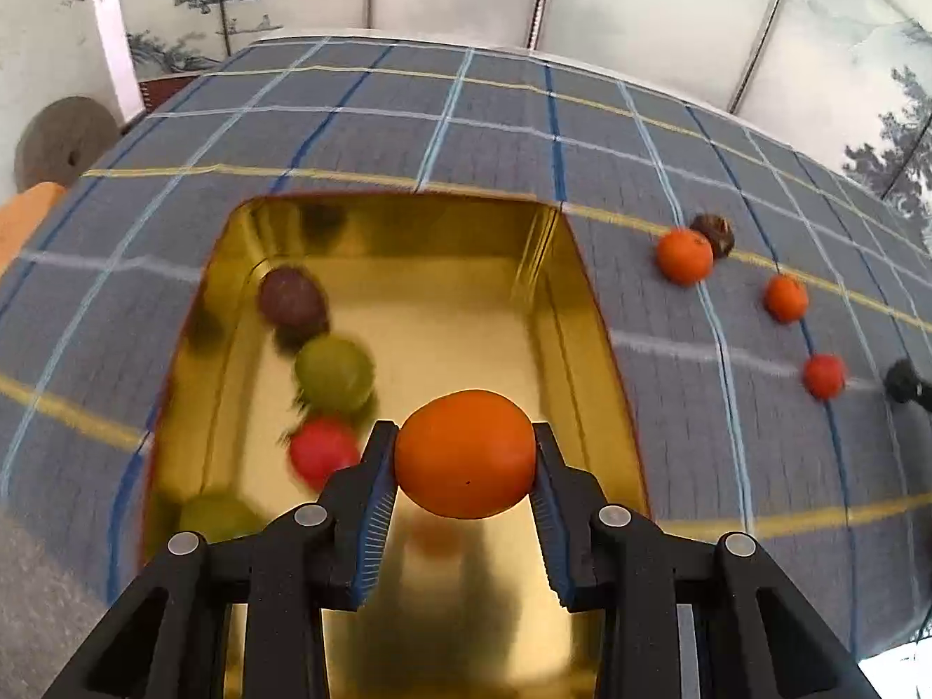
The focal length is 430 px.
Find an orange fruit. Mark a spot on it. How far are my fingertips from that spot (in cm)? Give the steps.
Where the fingertips would meet: pixel (458, 432), depth ≈ 13.1 cm
Orange fruit: pixel (463, 449), depth ≈ 9.8 cm
Ahead = object depth − fingertip depth = 9.8 − 13.1 = -3.3 cm
Right of the fingertips ≈ 0.1 cm
Down from the fingertips ≈ -0.5 cm
Distance = √(ahead² + right² + down²) = √((-3.3)² + 0.1² + (-0.5)²) = 3.3 cm
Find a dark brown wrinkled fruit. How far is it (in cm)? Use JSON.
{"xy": [712, 227], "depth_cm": 28.0}
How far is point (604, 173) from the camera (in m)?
0.338
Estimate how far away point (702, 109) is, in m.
0.500
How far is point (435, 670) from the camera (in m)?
0.129
